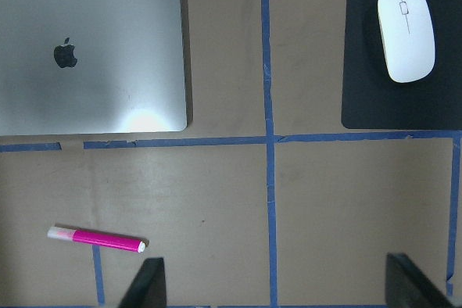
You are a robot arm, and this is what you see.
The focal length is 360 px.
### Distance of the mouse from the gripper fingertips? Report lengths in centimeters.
36.2 cm

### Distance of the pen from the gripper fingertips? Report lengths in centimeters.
41.4 cm

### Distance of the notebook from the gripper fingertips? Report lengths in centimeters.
40.7 cm

